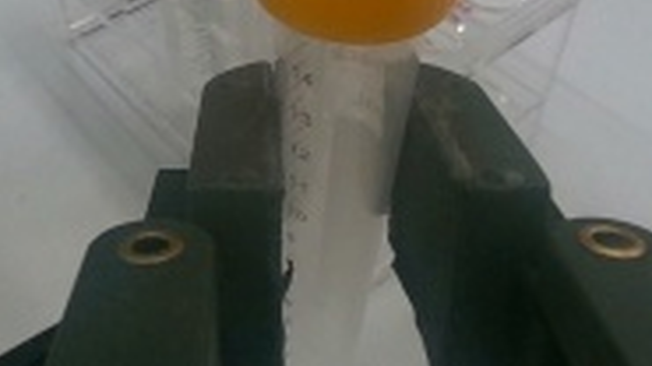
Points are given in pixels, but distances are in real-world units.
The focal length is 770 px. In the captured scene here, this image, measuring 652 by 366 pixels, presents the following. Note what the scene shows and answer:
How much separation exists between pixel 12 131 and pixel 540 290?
22.2cm

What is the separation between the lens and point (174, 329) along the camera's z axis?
0.199 feet

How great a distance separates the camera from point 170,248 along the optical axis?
6.9cm

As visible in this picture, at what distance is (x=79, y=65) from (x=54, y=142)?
0.126 ft

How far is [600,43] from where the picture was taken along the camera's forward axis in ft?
0.96

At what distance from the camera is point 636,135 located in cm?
26.4

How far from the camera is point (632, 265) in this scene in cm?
7.0

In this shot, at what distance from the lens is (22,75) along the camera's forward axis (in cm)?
27.2

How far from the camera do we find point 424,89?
0.289 ft

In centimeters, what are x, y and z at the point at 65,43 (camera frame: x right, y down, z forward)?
(-9.9, -5.3, 28.3)

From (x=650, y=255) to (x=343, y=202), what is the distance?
0.102ft

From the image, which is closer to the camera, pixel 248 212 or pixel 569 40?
pixel 248 212

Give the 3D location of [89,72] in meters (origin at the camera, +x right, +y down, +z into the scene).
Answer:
(-0.087, -0.041, 0.275)

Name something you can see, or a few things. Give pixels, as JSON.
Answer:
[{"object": "clear low rack", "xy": [502, 5]}]

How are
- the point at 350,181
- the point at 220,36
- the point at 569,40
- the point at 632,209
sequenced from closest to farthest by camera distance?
the point at 350,181 < the point at 220,36 < the point at 632,209 < the point at 569,40

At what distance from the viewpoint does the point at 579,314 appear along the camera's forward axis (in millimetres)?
67

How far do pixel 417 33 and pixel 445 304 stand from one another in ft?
0.09

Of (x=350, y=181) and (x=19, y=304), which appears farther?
(x=19, y=304)
